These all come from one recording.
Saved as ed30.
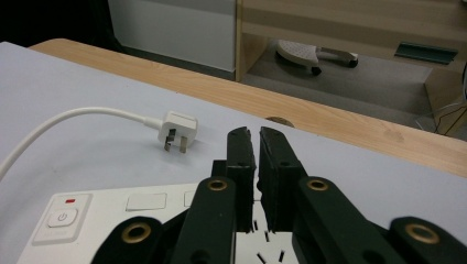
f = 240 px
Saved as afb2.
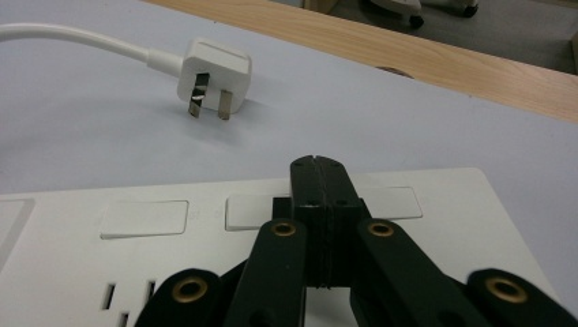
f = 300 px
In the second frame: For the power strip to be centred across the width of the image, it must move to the right.
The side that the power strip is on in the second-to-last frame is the left.
